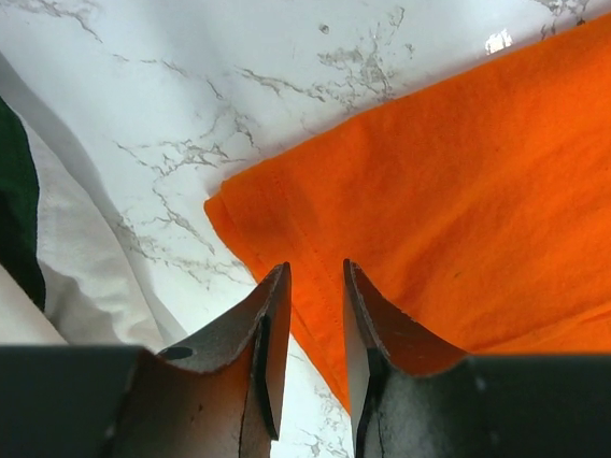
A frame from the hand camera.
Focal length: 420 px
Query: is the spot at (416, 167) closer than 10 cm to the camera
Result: No
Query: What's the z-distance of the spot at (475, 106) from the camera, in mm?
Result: I'd estimate 151 mm.
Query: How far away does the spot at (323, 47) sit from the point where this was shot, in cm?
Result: Approximately 14.9 cm.
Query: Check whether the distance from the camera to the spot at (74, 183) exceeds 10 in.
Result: No
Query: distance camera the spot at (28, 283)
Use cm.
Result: Roughly 16.2 cm.
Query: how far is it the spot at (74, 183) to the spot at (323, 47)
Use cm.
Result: 10.9 cm or so.
